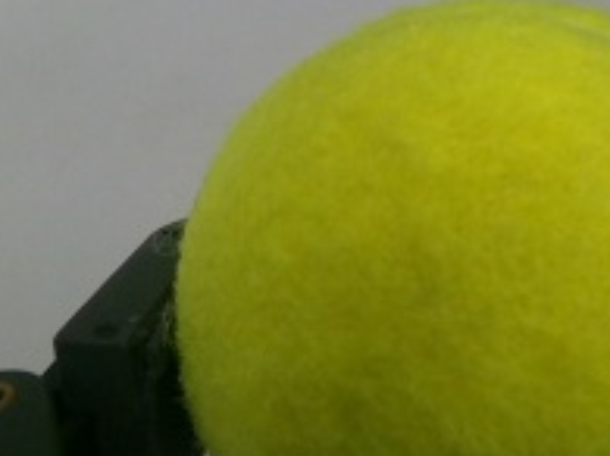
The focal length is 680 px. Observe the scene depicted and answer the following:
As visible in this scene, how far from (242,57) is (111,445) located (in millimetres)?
184

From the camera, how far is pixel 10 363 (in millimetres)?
187

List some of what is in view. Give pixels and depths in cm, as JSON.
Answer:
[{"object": "ball", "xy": [495, 301], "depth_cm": 5.5}]

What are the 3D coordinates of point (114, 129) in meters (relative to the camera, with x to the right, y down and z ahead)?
(-0.059, -0.031, 0.222)

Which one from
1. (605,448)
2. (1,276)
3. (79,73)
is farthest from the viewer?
(79,73)

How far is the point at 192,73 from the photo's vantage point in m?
0.235

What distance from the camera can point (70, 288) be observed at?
0.197 m

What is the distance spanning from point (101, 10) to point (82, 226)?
0.082 m

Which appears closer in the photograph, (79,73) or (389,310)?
(389,310)

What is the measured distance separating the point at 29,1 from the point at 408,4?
0.435ft

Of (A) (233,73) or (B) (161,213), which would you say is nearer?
(B) (161,213)

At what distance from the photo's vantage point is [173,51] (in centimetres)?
23.8

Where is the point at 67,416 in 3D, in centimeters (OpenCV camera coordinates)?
(-2.5, 2.0, 7.5)

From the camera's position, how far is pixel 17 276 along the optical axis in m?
0.197

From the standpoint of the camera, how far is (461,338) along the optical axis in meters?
0.055

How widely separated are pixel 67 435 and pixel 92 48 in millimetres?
187

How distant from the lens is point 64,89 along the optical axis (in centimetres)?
22.7

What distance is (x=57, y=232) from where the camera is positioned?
205mm
